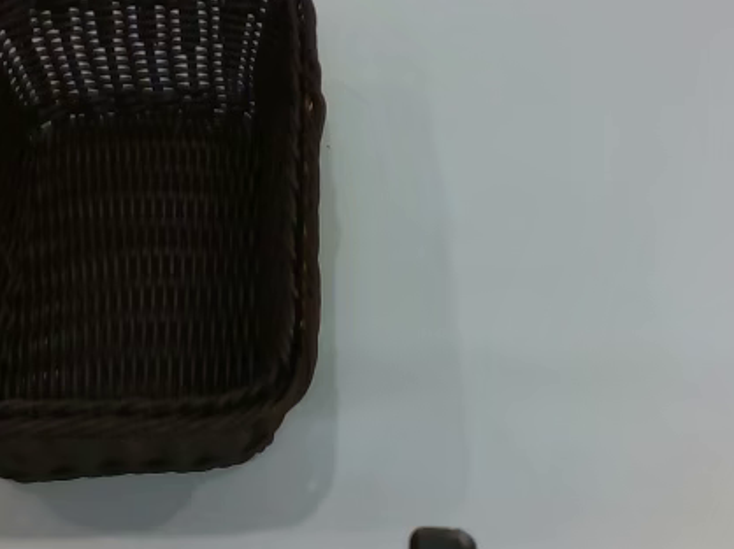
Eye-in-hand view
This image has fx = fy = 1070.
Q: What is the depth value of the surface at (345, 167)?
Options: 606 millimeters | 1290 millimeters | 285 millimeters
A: 606 millimeters
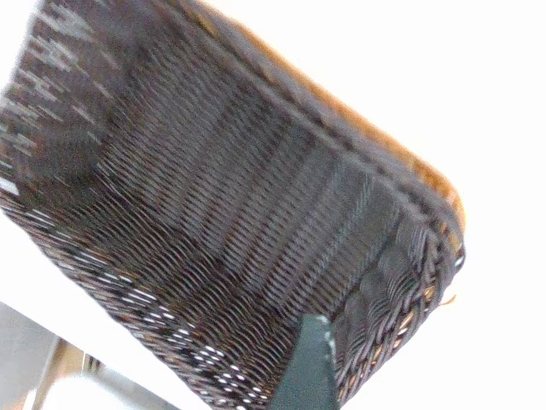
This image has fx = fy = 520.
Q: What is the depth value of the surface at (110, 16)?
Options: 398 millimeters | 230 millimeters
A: 398 millimeters
